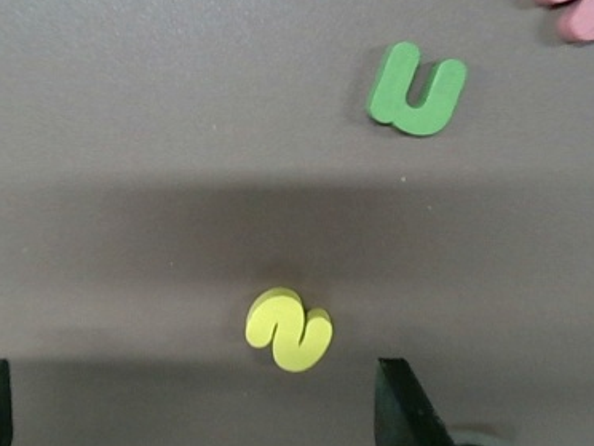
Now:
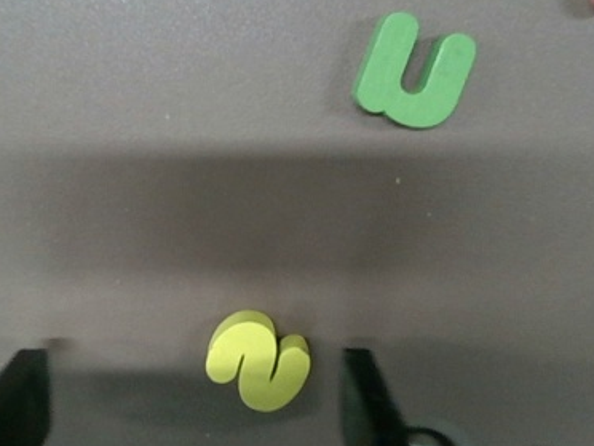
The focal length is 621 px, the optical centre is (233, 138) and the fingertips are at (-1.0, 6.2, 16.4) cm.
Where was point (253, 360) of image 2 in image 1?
[285, 328]
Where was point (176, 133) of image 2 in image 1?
[221, 141]
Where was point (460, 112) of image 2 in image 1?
[454, 123]
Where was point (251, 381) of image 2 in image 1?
[283, 345]
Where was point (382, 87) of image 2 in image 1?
[390, 102]
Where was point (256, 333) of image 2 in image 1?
[287, 305]
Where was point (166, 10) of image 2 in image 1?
[214, 39]
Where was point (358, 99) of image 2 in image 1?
[371, 112]
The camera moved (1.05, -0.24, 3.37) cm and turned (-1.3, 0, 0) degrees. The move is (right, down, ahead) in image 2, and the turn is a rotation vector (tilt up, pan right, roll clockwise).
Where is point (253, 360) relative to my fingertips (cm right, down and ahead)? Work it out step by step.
Same point in image 1: (285, 328)
Lens distortion: small
With the camera's turn undone = (285, 328) rotated by (1.3, 0, 0) degrees = (285, 313)
Parallax in y = 313 - 360 = -47 px
Pixels from centre = 313 - 138 = 175 px
Depth = (focal length * move down - pixels from centre * move ahead) / parallax = (621 * (-0.24) - 175 * 3.37) / (-47) = (-149.04 - 589.75) / (-47) = -738.79 / (-47) = 15.7 cm
Right of the camera = (x - centre x) * depth / focal length = (253 - 233) * 15.7 / 621 = 0.5 cm
Down from the camera = (y - centre y) * depth / focal length = (360 - 138) * 15.7 / 621 = 5.6 cm
Offset = (right, down, depth) - fingertips = (0.5, 5.6, 15.7) - (-1.0, 6.2, 16.4) = (1.5, -0.6, -0.7) cm
Would closing now pinch that exact spot? yes
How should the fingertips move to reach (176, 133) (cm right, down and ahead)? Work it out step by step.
Same point in image 1: (221, 141)
Lens distortion: small
With the camera's turn undone = (221, 141) rotated by (1.3, 0, 0) degrees = (221, 127)
Parallax in x = 221 - 176 = 45 px
Pixels from centre = 221 - 233 = -12 px
Depth = (focal length * move right - pixels from centre * move ahead) / parallax = (621 * 1.05 - (-12) * 3.37) / 45 = (652.05 - (-40.44)) / 45 = 692.49 / 45 = 15.4 cm
Right of the camera = (x - centre x) * depth / focal length = (176 - 233) * 15.4 / 621 = -1.4 cm
Down from the camera = (y - centre y) * depth / focal length = (133 - 138) * 15.4 / 621 = -0.1 cm
Offset = (right, down, depth) - fingertips = (-1.4, -0.1, 15.4) - (-1.0, 6.2, 16.4) = (-0.4, -6.3, -1.0) cm
Would closing now pinch that exact spot? no
